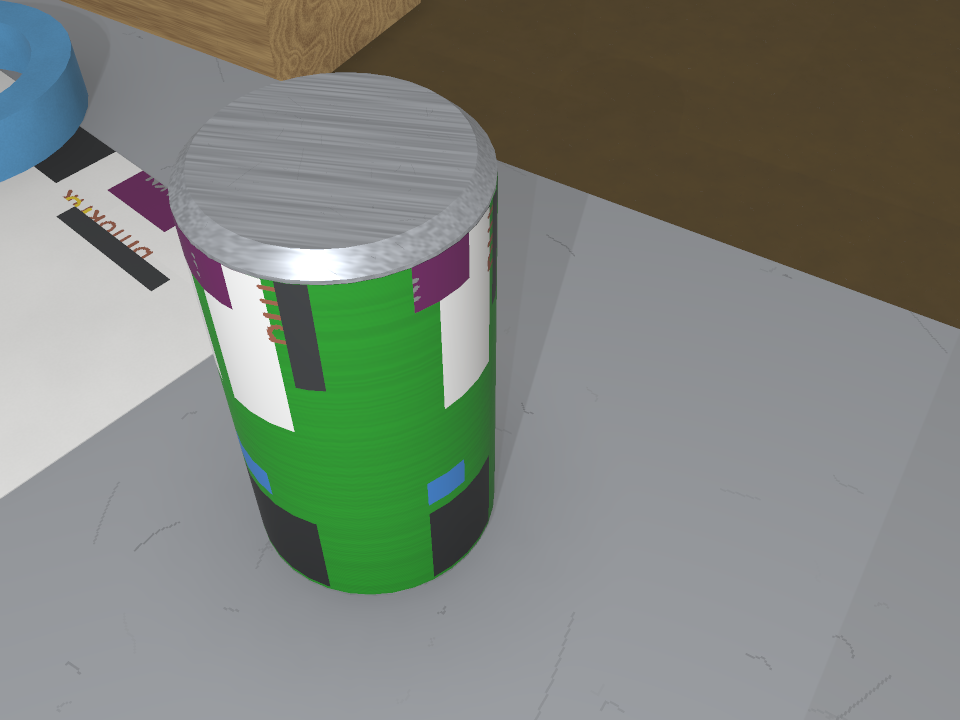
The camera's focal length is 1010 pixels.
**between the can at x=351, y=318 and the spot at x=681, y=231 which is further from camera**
spot at x=681, y=231

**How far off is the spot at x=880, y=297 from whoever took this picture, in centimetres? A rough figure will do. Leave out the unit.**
137

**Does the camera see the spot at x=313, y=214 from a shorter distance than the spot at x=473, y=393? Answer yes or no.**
Yes.

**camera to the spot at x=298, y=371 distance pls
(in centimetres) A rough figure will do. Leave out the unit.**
20

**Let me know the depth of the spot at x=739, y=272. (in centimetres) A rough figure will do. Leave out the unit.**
36

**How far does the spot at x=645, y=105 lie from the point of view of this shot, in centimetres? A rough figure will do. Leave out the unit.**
168

